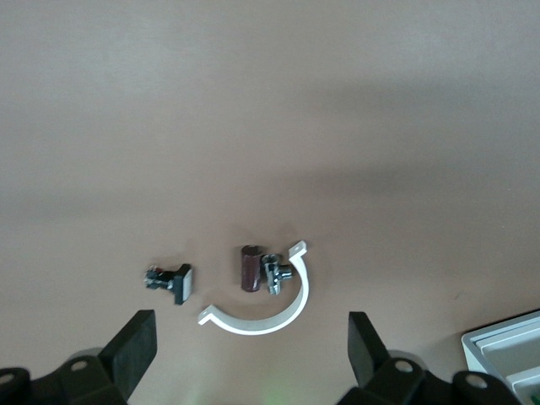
What's the depth of the spot at x=461, y=216 in this frame? 0.460m
Taking the spot at x=365, y=100 as the closer one, how much farther is the spot at x=56, y=308? 0.098m
Measure the straight-line distance from the spot at x=293, y=159 to the spot at x=354, y=235. 0.143m
What distance is the spot at x=105, y=191 from the camera at? 0.426m
Roughly how far is the spot at x=504, y=45 from the spot at x=365, y=100 in the actual scene? 0.169m
What is the depth value of the spot at x=504, y=45? 0.377m
The spot at x=105, y=191 from the spot at x=56, y=308, distance? 0.216m
distance camera the spot at x=354, y=235 0.465m
